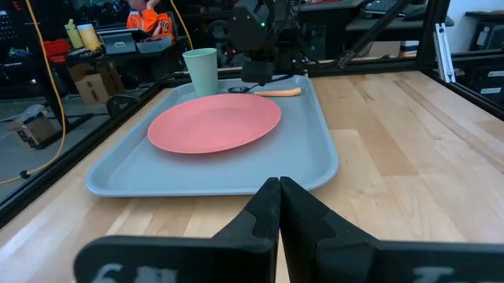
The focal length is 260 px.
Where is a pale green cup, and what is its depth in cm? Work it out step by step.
Pixel: (200, 58)
Edge pixels: (190, 74), (216, 70)
Apparent size = sqrt((216 - 190)**2 + (74 - 70)**2) = 26 px
Real size ~ 6.4 cm
Distance from the camera = focal length * real size / apparent size = 260 * 6.4 / 26 = 64.0 cm
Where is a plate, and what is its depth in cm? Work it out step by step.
Pixel: (213, 124)
Edge pixels: (147, 134), (280, 112)
Apparent size = sqrt((280 - 147)**2 + (134 - 112)**2) = 135 px
Real size ~ 23.9 cm
Distance from the camera = focal length * real size / apparent size = 260 * 23.9 / 135 = 46.0 cm
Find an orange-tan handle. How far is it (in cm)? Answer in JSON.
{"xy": [289, 93], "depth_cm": 58.6}
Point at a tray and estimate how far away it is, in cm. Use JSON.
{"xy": [138, 170], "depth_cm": 39.3}
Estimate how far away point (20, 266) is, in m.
0.265
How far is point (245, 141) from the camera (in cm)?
41.2
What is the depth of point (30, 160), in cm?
218.8
